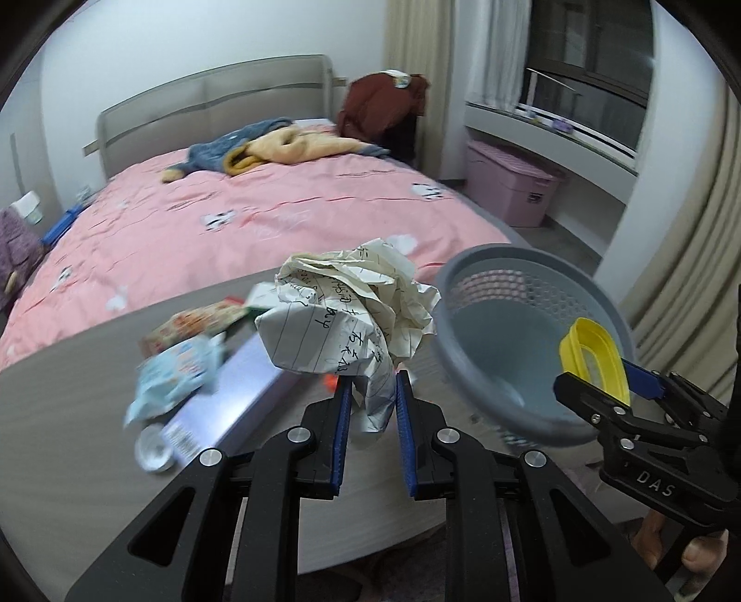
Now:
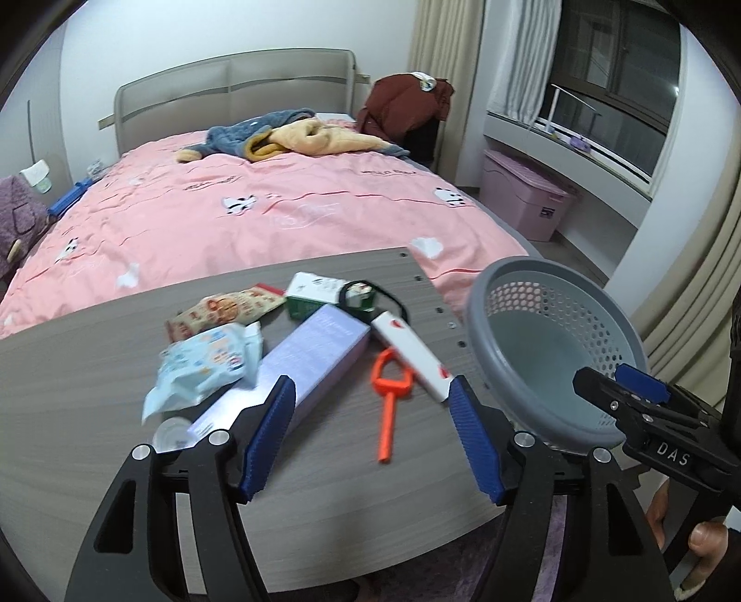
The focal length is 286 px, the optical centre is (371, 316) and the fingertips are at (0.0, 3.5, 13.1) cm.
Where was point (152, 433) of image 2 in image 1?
[135, 439]
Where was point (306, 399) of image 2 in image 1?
[260, 400]
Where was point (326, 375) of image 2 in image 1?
[277, 377]
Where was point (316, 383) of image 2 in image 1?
[268, 384]
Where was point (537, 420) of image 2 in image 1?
[500, 415]
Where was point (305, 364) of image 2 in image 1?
[258, 368]
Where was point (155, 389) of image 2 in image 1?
[134, 400]
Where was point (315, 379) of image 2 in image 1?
[266, 381]
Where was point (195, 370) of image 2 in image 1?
[164, 381]
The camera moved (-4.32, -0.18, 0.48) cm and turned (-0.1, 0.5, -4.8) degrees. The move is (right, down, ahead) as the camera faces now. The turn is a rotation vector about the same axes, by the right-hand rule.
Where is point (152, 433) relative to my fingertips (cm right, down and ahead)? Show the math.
In image 1: (135, 439)
Lens distortion: too large to triangulate
Depth by eye ≈ 16.4 cm
Right of the camera ≈ -17.6 cm
Down from the camera ≈ 9.4 cm
From the fingertips = (right, down, depth) - fingertips = (-17.6, 9.4, 16.4) - (0.0, 3.5, 13.1) = (-17.6, 5.9, 3.3) cm
Between the fingers? no
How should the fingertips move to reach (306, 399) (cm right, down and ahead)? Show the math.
In image 1: (260, 400)
Lens distortion: too large to triangulate
Depth by eye ≈ 18.3 cm
Right of the camera ≈ -4.4 cm
Down from the camera ≈ 5.6 cm
From the fingertips = (right, down, depth) - fingertips = (-4.4, 5.6, 18.3) - (0.0, 3.5, 13.1) = (-4.4, 2.1, 5.2) cm
Between the fingers? no
